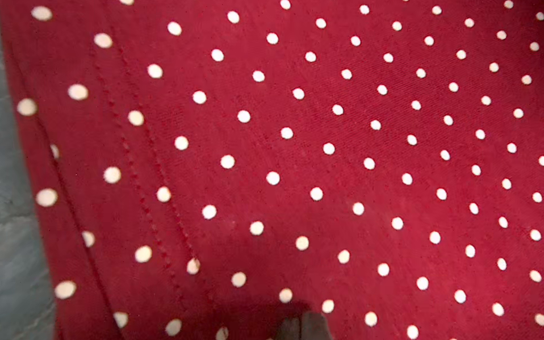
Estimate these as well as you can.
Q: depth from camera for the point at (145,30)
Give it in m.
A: Approx. 0.104 m.
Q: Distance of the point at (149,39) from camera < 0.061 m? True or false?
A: False.
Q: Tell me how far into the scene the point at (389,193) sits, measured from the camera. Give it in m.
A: Approx. 0.105 m.
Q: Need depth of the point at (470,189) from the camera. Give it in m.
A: Approx. 0.109 m.
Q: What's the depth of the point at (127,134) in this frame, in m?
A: Approx. 0.099 m.
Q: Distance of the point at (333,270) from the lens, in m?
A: Approx. 0.100 m.
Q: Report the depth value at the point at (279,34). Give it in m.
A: Approx. 0.109 m.
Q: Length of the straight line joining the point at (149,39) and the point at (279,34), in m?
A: Approx. 0.036 m.
